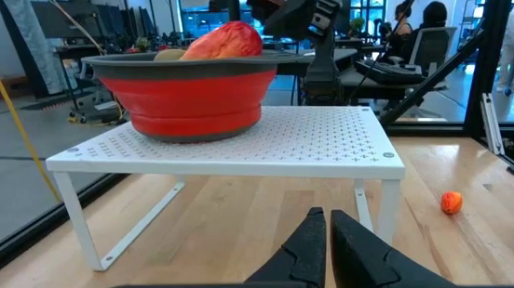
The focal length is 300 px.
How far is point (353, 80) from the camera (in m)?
1.156
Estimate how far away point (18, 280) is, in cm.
32.8
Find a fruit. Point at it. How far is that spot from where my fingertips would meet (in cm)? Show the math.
Where the fingertips would meet: at (325, 219), depth ≈ 11.0 cm
Fruit: at (234, 40), depth ≈ 29.0 cm
Ahead = object depth − fingertip depth = 29.0 − 11.0 = 18.0 cm
Right of the fingertips ≈ -7.1 cm
Down from the fingertips ≈ -14.2 cm
Total distance = √(ahead² + right² + down²) = √(18.0² + (-7.1)² + (-14.2)²) = 24.0 cm
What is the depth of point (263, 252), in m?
0.360
